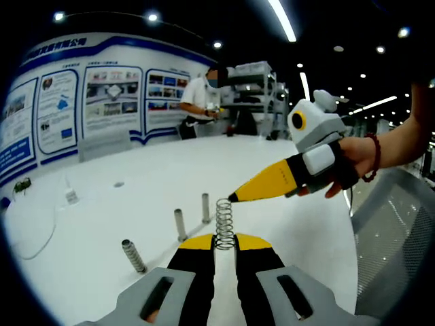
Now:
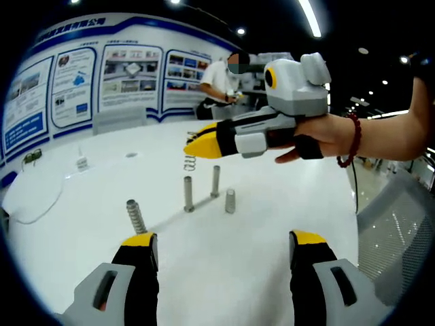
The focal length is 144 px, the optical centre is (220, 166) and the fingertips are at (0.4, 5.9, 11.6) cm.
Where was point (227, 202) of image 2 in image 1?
[219, 226]
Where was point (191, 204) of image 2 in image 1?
[184, 234]
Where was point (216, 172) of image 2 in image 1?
[205, 199]
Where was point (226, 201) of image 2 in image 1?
[218, 225]
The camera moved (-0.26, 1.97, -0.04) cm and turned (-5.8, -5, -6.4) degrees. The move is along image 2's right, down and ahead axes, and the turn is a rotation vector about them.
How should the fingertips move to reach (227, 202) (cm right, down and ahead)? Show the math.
In image 1: (219, 226)
Lens distortion: small
Without the rotation = (219, 226) rotated by (5.8, 5, 6.4) degrees = (226, 210)
Disparity in y = 210 - 202 = 8 px, too small to triangulate
Estimated depth ~ 23.7 cm
Right of the camera = (x - centre x) * depth / focal length = (227 - 220) * 23.7 / 144 = 1.2 cm
Down from the camera = (y - centre y) * depth / focal length = (202 - 166) * 23.7 / 144 = 5.9 cm
Offset = (right, down, depth) - fingertips = (1.2, 5.9, 23.7) - (0.4, 5.9, 11.6) = (0.8, 0.0, 12.1) cm
Between the fingers? no
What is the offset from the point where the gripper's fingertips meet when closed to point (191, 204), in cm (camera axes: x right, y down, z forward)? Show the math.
In image 1: (184, 234)
Lens distortion: small
Without the rotation = (184, 234) rotated by (5.8, 5, 6.4) degrees = (192, 212)
Disparity in y = 212 - 204 = 8 px, too small to triangulate
Estimated depth ~ 21.4 cm
Right of the camera ~ -4.5 cm
Down from the camera ~ 5.8 cm
Offset = (right, down, depth) - fingertips = (-4.5, 5.8, 21.4) - (0.4, 5.9, 11.6) = (-4.9, -0.1, 9.8) cm
Between the fingers? no
